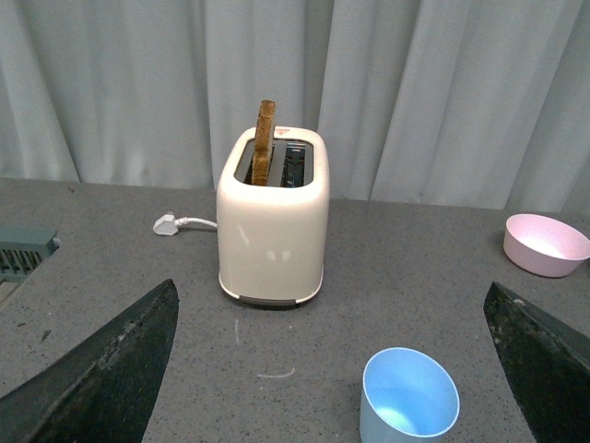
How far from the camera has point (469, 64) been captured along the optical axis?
0.567 meters

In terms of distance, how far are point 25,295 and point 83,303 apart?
0.253 feet

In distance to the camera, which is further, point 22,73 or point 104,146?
point 104,146

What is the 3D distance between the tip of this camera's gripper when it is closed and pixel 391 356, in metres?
0.260

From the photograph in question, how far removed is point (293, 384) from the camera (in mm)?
377

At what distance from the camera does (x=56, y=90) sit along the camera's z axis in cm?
63.0

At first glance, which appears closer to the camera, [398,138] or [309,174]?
[309,174]

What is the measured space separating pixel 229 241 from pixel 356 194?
0.359 metres

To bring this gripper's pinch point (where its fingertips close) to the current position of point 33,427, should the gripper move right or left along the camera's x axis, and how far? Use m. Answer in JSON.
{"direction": "left", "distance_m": 0.050}

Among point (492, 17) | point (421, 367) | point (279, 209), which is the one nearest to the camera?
point (421, 367)

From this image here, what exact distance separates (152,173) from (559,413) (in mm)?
723

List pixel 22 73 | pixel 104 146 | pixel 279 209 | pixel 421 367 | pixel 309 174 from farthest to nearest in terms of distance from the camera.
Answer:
pixel 104 146 → pixel 22 73 → pixel 309 174 → pixel 279 209 → pixel 421 367

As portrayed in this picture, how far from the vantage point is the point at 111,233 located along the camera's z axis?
576 mm

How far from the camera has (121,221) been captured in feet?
1.982

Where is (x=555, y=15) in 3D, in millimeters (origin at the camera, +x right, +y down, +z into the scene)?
(373, -303, 523)

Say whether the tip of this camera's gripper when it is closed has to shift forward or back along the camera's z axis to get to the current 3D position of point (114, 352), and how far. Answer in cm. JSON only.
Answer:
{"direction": "back", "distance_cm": 3.1}

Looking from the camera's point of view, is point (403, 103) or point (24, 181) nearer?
point (403, 103)

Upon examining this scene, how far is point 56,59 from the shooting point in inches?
23.60

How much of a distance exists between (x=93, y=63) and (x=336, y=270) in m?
0.517

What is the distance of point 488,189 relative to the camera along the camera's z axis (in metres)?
0.686

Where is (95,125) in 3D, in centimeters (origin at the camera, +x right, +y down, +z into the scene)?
(-36.1, -18.5, 66.1)

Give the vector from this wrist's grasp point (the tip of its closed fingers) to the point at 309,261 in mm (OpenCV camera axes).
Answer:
(7, 21, 323)

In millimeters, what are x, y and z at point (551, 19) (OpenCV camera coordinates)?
(370, -298, 525)

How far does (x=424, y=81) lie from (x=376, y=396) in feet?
1.517

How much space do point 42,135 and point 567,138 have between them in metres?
0.924

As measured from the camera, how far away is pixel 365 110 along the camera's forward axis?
615 mm

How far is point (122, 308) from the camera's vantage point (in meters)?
0.448
